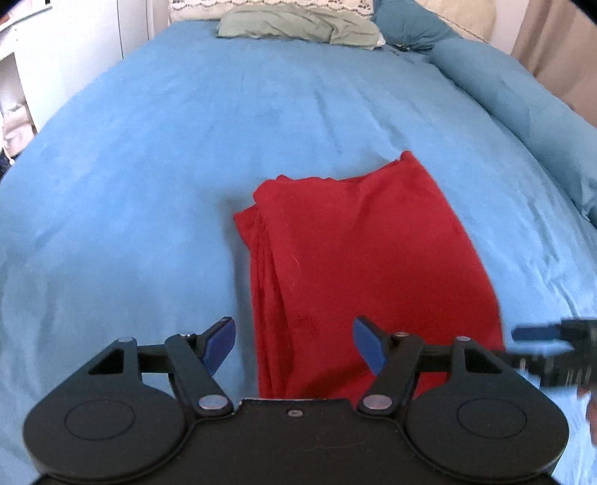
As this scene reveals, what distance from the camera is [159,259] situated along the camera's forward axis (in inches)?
8.34

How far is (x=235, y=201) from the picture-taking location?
0.855 feet

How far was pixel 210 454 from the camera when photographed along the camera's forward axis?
0.04m

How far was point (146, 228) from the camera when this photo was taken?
0.741 ft

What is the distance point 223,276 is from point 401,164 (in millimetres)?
249

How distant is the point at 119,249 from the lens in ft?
0.69

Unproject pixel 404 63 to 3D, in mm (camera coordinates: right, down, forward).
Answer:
(369, -675, 734)

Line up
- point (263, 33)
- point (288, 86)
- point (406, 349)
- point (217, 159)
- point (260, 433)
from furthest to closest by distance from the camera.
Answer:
point (263, 33)
point (288, 86)
point (217, 159)
point (406, 349)
point (260, 433)

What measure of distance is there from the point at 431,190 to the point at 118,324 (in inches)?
13.04

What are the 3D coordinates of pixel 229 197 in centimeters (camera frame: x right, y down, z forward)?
(-6.6, -6.1, 26.2)

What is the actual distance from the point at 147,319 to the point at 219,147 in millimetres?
219

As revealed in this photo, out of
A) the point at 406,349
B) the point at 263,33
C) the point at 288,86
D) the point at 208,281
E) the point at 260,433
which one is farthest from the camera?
the point at 263,33

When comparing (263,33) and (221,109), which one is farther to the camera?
(263,33)

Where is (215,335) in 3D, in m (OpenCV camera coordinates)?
(-0.033, 0.031, 0.108)

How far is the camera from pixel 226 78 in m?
0.44

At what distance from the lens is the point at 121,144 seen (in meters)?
0.29

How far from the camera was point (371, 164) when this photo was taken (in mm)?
329

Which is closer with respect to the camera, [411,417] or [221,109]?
[411,417]

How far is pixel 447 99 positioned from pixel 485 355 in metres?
0.76

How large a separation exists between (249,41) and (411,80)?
1.641 ft

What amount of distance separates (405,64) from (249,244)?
0.92 m

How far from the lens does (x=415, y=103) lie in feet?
1.62
